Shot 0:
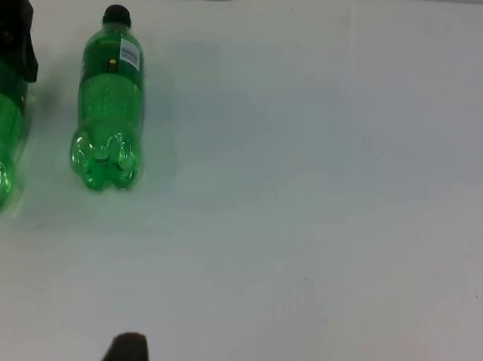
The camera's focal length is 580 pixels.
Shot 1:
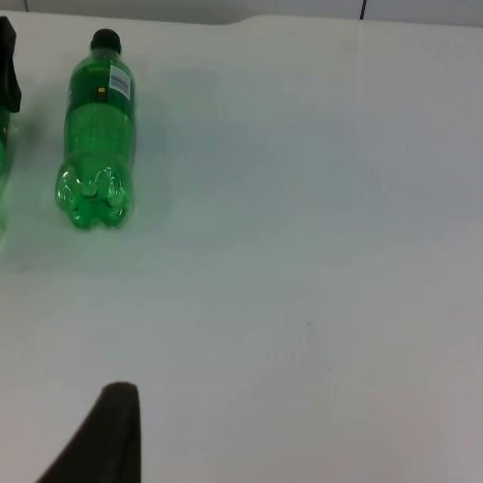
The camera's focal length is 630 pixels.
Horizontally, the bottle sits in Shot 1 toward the left.
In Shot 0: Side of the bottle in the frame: left.
